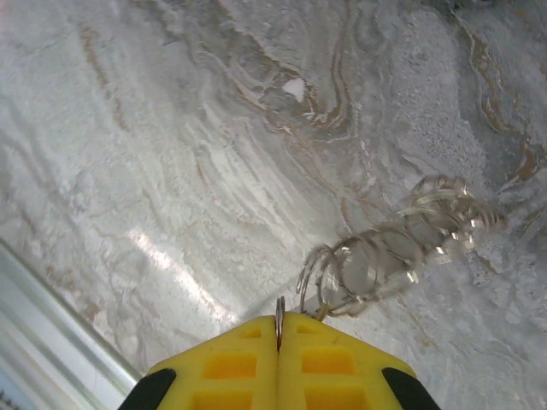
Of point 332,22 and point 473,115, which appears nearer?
point 473,115

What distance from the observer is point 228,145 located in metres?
0.301

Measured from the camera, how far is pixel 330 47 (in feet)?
0.952

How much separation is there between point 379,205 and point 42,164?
32.6cm

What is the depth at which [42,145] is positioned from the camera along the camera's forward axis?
33.0 centimetres

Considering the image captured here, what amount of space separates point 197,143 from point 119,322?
181 millimetres

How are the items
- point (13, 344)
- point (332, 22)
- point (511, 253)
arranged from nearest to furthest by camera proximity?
point (511, 253), point (332, 22), point (13, 344)

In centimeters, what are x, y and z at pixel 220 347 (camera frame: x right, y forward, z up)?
(-1.2, 7.3, -3.1)

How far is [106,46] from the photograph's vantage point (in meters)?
0.324

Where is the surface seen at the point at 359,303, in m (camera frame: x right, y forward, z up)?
(0.070, 0.277, -0.082)

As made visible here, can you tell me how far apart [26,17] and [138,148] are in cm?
18.9

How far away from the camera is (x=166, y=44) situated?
1.031 ft

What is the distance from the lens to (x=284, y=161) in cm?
29.2

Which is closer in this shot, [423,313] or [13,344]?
[423,313]

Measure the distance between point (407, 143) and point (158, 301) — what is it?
25.9cm

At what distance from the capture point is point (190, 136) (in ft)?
1.006

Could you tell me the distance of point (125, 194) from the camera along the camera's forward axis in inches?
12.37

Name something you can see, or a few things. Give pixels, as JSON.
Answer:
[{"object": "metal ring chain", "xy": [385, 252]}]
